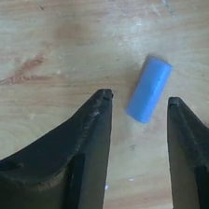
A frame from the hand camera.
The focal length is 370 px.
Query: the blue pen cap at [148, 89] broader than 2.6 cm
Result: nope
Query: Measure longest side of the blue pen cap at [148, 89]. I need it in centimetres.
Result: about 3.1 cm
